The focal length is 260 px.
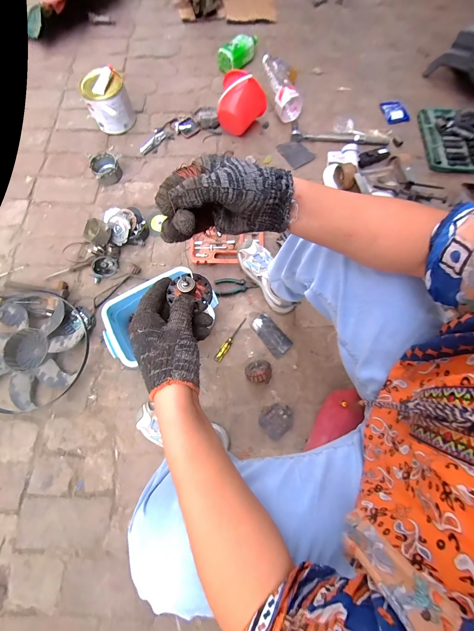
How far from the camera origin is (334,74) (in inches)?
44.48

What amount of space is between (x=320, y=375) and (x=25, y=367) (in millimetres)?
901

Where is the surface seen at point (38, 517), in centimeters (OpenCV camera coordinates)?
(-52.9, 53.9, 68.4)

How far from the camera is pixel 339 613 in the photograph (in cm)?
18.3

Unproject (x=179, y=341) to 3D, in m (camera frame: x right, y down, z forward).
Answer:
(-0.058, 0.026, 0.258)

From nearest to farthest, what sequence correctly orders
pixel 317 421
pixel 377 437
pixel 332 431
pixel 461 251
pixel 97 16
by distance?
pixel 461 251 → pixel 377 437 → pixel 332 431 → pixel 317 421 → pixel 97 16

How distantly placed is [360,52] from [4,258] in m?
1.730

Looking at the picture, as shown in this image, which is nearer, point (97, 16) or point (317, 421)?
point (317, 421)

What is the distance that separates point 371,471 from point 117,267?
872mm

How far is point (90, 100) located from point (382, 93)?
1180mm

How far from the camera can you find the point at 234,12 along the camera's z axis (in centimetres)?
127.9

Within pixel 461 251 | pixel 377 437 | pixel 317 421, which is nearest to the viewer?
pixel 461 251

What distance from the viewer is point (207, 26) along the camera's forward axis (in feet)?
4.121

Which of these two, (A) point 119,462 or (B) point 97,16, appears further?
(B) point 97,16

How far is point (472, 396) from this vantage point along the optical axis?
250 mm

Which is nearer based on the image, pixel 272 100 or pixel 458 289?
pixel 458 289

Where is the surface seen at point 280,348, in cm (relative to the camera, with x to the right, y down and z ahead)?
(13.9, 10.3, 81.4)

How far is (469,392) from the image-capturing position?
0.837ft

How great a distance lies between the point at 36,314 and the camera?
0.832m

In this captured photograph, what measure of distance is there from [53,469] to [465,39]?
7.025ft

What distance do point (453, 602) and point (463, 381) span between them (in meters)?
0.187

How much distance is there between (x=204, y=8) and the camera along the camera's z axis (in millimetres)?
1220

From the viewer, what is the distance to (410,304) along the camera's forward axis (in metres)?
0.380
